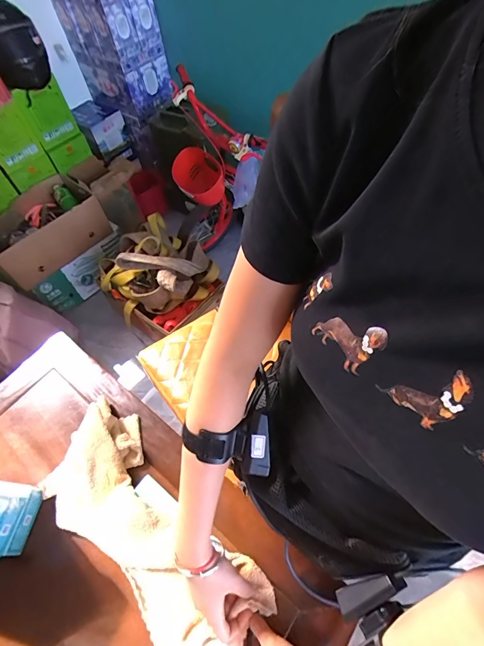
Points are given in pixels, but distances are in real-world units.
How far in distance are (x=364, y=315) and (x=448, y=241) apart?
2.42 inches

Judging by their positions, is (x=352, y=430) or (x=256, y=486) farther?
(x=256, y=486)

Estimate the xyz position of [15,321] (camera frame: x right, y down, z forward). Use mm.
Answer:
(-810, -5, 1213)

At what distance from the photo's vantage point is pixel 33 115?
4.896ft

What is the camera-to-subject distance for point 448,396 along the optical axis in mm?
184

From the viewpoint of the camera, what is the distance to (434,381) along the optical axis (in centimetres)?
18.8

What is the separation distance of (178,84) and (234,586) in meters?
1.449

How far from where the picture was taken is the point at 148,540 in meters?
0.483

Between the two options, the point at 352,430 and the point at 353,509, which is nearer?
the point at 352,430

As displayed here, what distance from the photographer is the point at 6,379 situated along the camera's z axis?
705mm

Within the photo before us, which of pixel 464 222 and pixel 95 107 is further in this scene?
pixel 95 107

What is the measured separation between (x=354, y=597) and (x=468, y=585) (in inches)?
5.32

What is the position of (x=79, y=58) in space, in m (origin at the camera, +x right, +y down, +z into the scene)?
(-0.764, -1.238, 1.593)

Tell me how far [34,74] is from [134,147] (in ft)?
1.735

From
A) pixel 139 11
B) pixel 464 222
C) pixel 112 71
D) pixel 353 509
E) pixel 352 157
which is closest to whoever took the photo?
pixel 464 222

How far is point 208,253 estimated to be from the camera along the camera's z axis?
1820 millimetres

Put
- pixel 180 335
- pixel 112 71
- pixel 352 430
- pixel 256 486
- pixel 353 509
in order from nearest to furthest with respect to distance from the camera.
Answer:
pixel 352 430
pixel 353 509
pixel 256 486
pixel 180 335
pixel 112 71

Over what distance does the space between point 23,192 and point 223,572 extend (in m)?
1.859

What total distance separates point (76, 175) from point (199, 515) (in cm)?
181.1

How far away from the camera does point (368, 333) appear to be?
0.209m

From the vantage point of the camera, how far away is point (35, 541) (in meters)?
0.550

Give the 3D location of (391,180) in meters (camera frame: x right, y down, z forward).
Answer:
(0.078, -0.074, 0.176)

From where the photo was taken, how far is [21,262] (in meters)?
1.452
